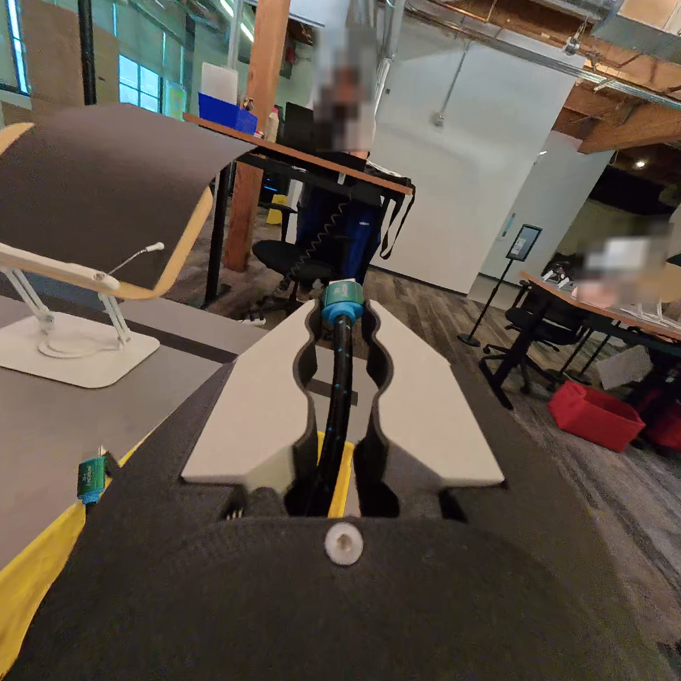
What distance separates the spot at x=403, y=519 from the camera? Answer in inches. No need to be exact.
2 inches
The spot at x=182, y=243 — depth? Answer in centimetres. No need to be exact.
47 centimetres
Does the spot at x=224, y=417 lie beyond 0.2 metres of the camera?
no
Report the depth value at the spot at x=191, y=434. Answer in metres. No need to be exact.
0.07 metres
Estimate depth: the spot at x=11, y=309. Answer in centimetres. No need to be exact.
58 centimetres
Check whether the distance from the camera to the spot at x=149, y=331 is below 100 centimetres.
yes
